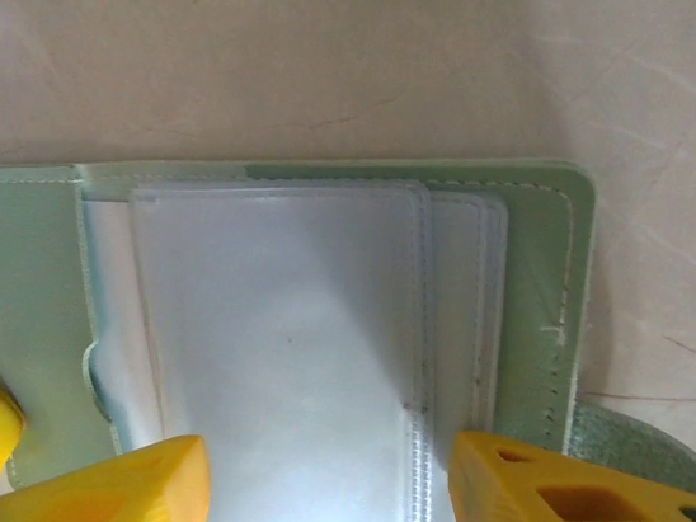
Question: Can the camera see the pale veined bench right now? Return a boolean.
Answer: true

Question: Where in the image do you see the card holder, and how far from the camera (in mm)?
Answer: [15, 283], 119 millimetres

